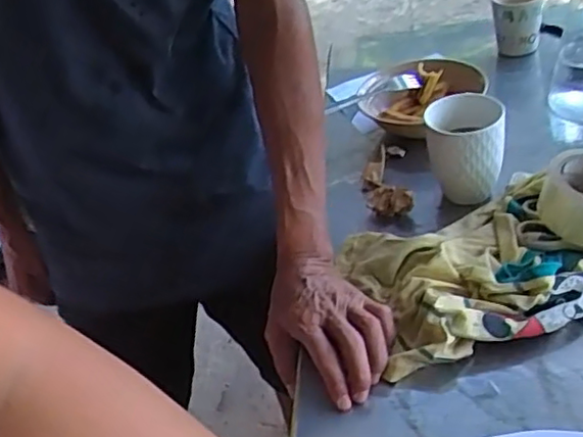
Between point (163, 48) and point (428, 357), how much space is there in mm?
375

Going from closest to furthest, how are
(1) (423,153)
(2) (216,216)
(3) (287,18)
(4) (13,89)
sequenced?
(3) (287,18) < (4) (13,89) < (2) (216,216) < (1) (423,153)

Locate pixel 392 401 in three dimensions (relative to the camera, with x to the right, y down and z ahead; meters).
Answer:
(0.087, 0.158, 0.573)

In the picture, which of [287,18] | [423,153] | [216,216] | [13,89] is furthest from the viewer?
[423,153]

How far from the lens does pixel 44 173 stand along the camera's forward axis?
725mm

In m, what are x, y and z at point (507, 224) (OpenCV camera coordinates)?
(0.226, 0.006, 0.692)

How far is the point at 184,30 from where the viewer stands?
700 mm

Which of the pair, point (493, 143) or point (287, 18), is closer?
point (287, 18)

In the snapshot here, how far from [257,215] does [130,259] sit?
0.526 feet

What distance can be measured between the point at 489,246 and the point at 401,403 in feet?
0.66

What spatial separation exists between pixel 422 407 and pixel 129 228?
1.234 feet

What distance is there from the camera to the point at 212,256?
2.532ft

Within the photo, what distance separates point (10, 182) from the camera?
77.0cm

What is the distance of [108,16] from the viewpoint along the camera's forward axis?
627mm

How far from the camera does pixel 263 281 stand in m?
0.78

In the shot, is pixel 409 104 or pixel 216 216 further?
pixel 409 104

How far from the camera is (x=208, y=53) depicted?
717 millimetres

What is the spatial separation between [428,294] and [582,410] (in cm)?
15.7

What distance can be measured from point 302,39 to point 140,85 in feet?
0.55

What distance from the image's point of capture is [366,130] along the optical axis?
931mm

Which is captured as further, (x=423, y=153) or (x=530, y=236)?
(x=423, y=153)

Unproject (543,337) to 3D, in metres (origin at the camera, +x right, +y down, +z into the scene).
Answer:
(0.224, 0.106, 0.588)

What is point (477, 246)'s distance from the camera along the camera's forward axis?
2.203 feet
